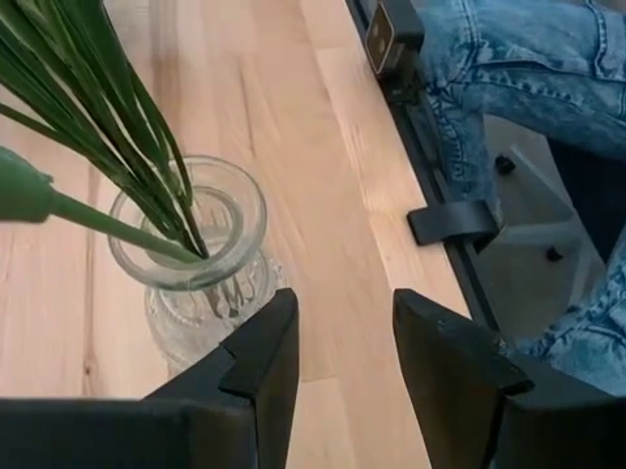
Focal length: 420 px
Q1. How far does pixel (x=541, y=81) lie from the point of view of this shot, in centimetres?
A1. 61.9 cm

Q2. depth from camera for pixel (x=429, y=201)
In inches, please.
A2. 12.1 in

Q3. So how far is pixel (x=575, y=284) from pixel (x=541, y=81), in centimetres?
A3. 54.1 cm

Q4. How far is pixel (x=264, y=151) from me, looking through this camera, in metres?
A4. 0.319 m

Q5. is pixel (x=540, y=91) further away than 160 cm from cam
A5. no

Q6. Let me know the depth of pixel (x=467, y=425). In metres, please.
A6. 0.066 m

